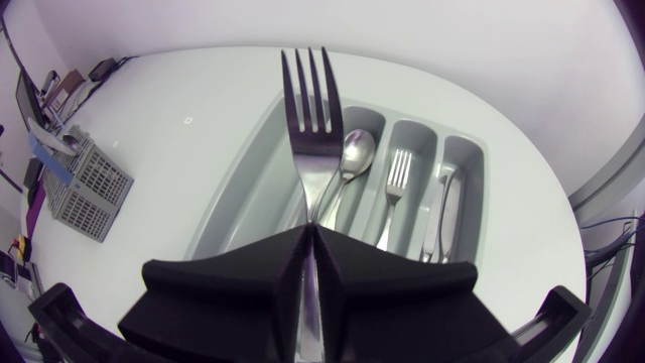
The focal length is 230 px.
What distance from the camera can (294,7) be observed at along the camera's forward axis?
1.308 feet

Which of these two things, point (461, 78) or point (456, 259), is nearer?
point (456, 259)

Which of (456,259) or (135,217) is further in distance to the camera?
(135,217)

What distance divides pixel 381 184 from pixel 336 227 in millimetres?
72

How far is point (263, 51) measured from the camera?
483 mm

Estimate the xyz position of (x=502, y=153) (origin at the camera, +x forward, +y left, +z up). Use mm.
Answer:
(280, -309, 26)

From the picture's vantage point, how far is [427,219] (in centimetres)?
22.3

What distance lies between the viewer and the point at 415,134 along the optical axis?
26.2 cm

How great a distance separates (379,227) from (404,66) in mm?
340

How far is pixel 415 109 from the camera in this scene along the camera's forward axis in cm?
34.1

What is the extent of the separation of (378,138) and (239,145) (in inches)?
7.98

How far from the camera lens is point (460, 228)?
0.223 metres

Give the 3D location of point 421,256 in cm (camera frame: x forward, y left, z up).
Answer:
(22.0, -11.9, -9.5)

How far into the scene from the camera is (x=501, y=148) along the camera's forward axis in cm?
28.5

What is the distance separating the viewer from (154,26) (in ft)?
1.757

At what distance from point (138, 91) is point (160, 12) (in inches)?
10.67

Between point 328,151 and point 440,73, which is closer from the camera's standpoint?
point 328,151
